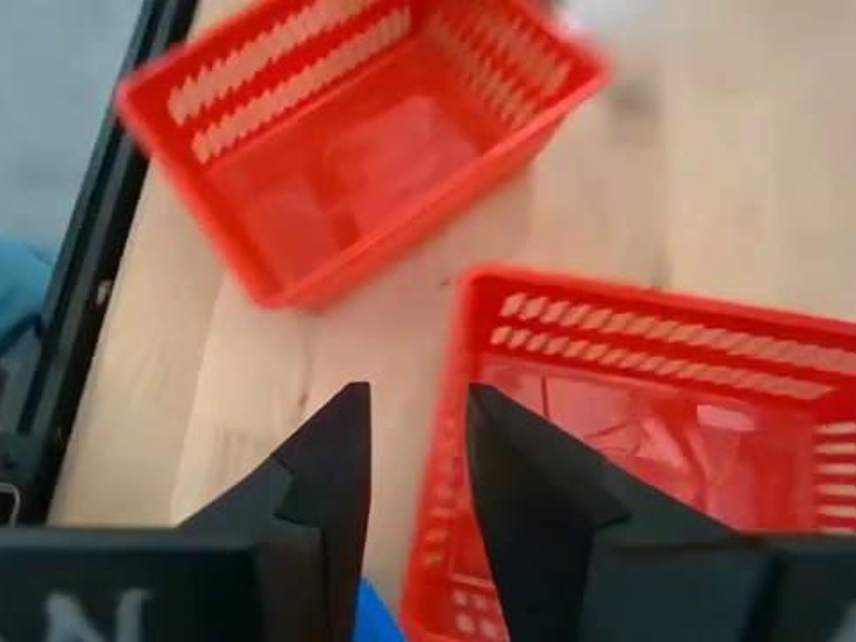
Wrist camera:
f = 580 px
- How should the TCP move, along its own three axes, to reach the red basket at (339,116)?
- That's 0.025 metres left, 0.051 metres up and 0.199 metres forward.
